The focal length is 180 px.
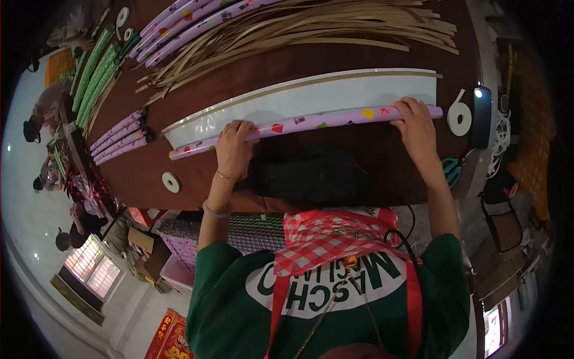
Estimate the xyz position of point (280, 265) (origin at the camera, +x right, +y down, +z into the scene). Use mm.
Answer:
(-1, 122, 252)

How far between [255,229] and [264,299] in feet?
2.84

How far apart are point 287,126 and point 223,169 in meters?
0.15

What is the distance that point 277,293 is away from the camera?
0.651ft

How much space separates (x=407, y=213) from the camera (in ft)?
4.25

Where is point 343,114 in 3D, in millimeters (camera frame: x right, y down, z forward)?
(119, -131, 321)

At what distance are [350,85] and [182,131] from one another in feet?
1.44

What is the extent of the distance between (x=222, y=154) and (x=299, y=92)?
7.70 inches

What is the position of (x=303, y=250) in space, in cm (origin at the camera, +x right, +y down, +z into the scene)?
(3.5, 10.8, 27.8)

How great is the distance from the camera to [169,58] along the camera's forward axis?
0.31m

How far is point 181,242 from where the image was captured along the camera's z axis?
4.090 ft

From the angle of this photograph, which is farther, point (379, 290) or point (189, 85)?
point (189, 85)

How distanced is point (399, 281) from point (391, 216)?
310mm

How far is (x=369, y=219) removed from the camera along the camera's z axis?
1.350 ft

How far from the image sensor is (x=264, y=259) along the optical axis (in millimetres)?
276

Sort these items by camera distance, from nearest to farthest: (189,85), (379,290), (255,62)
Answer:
1. (379,290)
2. (255,62)
3. (189,85)

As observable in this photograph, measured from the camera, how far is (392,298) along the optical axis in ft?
0.50

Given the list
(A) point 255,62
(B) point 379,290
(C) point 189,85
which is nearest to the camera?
(B) point 379,290

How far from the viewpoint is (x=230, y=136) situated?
34.6 cm

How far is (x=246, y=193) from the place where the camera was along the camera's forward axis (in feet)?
1.68

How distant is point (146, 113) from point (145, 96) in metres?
0.06
